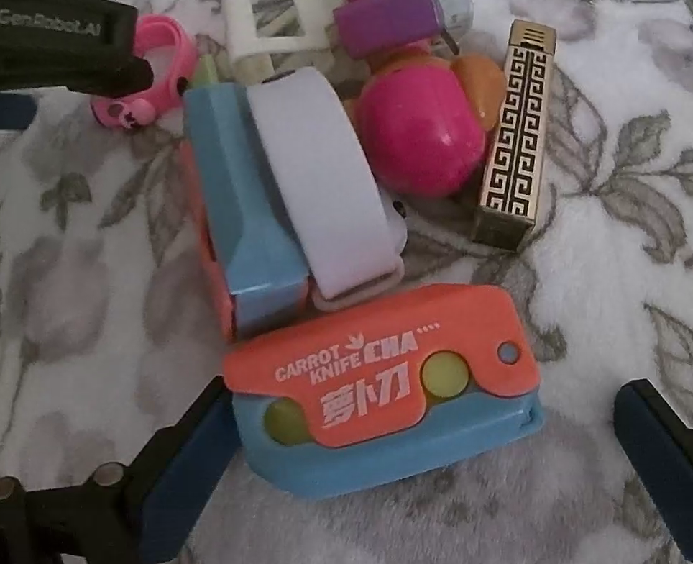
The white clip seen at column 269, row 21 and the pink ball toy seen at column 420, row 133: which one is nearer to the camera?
The pink ball toy.
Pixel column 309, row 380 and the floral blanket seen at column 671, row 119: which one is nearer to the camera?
Pixel column 309, row 380.
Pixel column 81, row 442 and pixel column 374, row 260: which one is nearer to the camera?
Pixel column 374, row 260.
